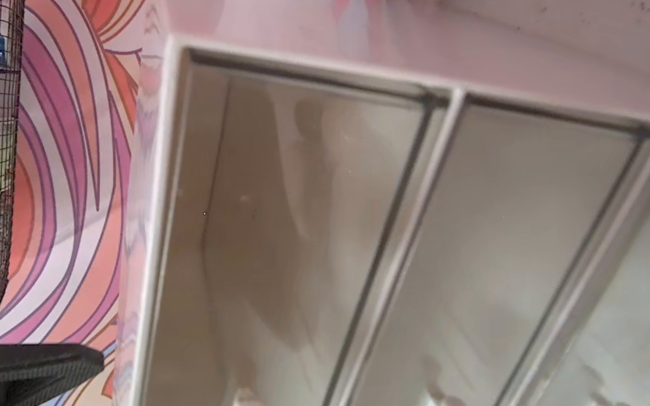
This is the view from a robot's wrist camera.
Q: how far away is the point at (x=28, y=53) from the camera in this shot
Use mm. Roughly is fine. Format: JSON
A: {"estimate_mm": 539}
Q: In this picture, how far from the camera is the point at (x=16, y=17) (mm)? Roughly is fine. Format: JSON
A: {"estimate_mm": 451}
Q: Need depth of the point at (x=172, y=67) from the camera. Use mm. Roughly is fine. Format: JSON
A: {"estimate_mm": 75}
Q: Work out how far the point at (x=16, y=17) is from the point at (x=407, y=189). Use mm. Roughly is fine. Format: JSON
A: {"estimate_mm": 514}
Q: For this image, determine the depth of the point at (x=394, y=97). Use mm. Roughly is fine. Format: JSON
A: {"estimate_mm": 90}
